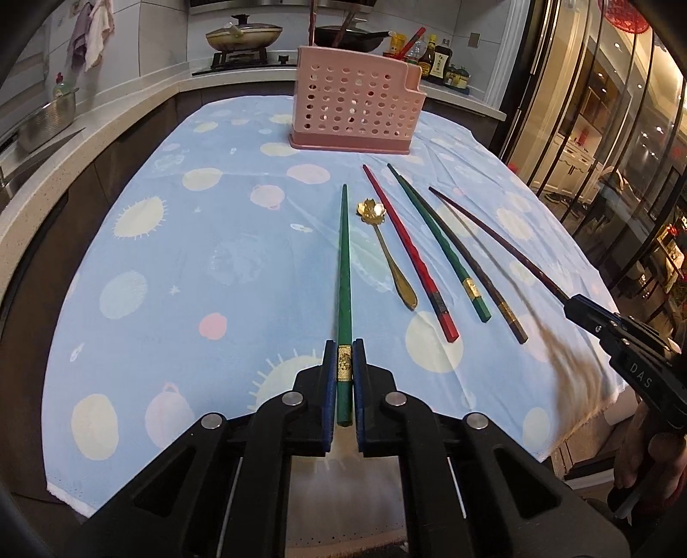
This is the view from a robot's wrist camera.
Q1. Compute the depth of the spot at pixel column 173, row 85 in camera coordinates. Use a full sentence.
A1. The spot at pixel column 173, row 85 appears at a camera distance of 19.9 in.

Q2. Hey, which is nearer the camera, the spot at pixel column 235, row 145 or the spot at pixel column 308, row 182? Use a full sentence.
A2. When the spot at pixel column 235, row 145 and the spot at pixel column 308, row 182 are compared by distance to the camera, the closer is the spot at pixel column 308, row 182.

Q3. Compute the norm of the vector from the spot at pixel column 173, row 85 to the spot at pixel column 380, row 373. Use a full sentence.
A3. The segment joining the spot at pixel column 173, row 85 and the spot at pixel column 380, row 373 has a length of 35.8 in.

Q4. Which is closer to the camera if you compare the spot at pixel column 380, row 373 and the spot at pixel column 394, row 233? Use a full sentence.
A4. Of the two, the spot at pixel column 380, row 373 and the spot at pixel column 394, row 233, the one nearest the camera is the spot at pixel column 380, row 373.

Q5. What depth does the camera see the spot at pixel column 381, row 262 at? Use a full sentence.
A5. The z-distance from the camera to the spot at pixel column 381, row 262 is 8.2 in.

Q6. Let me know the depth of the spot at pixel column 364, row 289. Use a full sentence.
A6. Seen from the camera, the spot at pixel column 364, row 289 lies at a depth of 7.4 in.

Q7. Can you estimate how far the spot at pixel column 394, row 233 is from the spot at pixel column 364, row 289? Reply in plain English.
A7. Straight-line distance, the spot at pixel column 364, row 289 to the spot at pixel column 394, row 233: 2.9 in.

